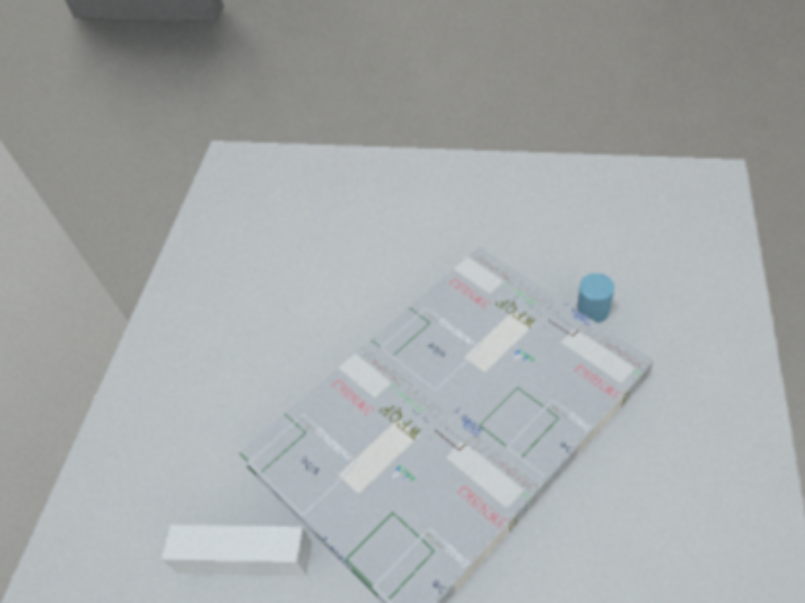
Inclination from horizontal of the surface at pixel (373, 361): 0°
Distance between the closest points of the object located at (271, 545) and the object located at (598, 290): 0.257 meters
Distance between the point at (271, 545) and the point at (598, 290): 0.288 meters
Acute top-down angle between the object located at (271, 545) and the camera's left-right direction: 5°
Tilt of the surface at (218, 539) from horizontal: 0°
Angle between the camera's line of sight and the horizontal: 52°
